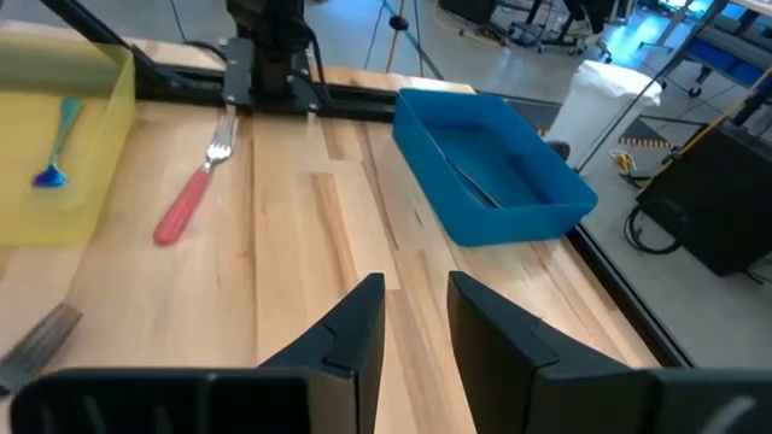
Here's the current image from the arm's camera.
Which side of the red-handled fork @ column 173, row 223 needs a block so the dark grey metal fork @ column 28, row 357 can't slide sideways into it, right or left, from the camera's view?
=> left
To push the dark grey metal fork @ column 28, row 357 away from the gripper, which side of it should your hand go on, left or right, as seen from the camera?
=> right
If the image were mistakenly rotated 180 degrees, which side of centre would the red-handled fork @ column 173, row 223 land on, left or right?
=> right
